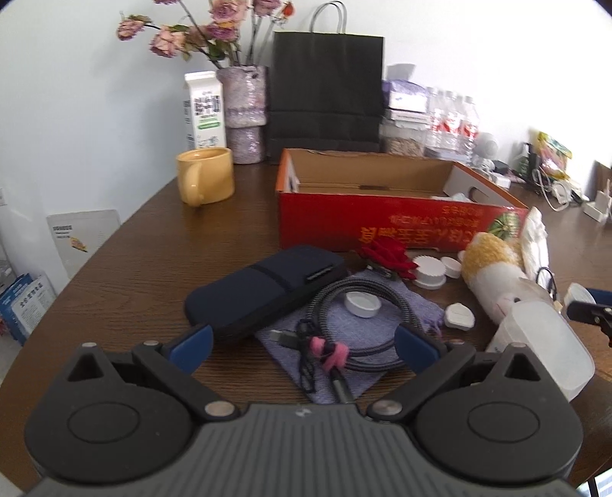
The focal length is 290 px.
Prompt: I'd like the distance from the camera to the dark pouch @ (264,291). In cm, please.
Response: I'd say 21.4 centimetres.

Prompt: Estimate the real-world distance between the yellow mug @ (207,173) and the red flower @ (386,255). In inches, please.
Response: It's about 11.9 inches.

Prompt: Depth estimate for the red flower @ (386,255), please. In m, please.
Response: Somewhere near 0.255 metres.

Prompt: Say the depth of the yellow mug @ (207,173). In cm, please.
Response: I'd say 41.1 centimetres.

